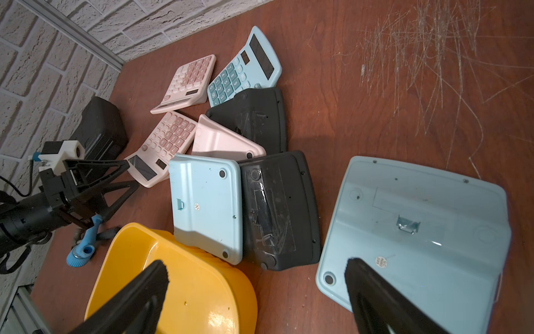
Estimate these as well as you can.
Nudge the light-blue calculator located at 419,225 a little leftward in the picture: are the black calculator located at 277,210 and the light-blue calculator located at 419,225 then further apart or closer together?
Closer together

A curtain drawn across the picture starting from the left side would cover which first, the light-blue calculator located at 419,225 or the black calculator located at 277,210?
The black calculator

